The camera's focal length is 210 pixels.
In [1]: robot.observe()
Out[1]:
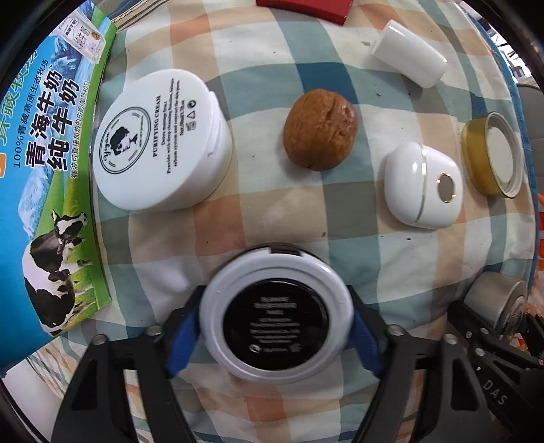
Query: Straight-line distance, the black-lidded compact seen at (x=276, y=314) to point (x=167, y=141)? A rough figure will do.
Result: 9cm.
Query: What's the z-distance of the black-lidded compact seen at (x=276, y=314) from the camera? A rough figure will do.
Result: 9cm.
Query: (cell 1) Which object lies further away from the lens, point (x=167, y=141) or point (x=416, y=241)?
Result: Point (x=416, y=241).
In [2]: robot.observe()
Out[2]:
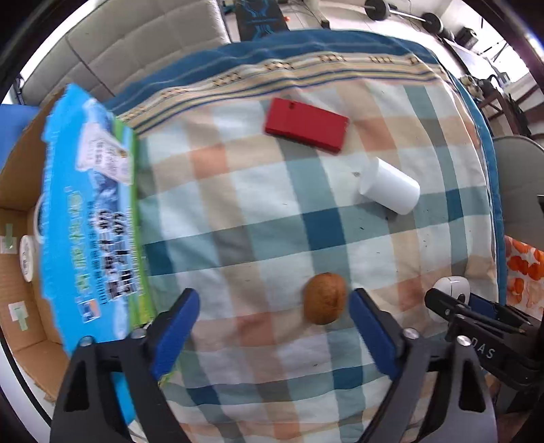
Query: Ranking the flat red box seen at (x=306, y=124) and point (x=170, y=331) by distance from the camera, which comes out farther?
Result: The flat red box seen at (x=306, y=124).
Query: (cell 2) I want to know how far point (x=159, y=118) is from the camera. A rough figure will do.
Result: 16cm.
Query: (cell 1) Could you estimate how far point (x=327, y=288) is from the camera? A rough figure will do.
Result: 9cm.
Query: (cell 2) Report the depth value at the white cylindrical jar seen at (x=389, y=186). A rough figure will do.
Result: 13cm.
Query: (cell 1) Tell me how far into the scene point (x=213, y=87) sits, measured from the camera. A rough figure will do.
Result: 10cm.
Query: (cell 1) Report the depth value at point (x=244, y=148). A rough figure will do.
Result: 10cm.
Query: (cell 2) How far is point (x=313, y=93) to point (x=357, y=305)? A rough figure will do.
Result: 17cm.
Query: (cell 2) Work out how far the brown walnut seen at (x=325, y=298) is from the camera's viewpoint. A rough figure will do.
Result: 14cm.
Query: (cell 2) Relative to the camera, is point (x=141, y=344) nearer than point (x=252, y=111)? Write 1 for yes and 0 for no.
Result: 1
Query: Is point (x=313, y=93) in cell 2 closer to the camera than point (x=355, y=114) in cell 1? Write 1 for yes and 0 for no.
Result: 0
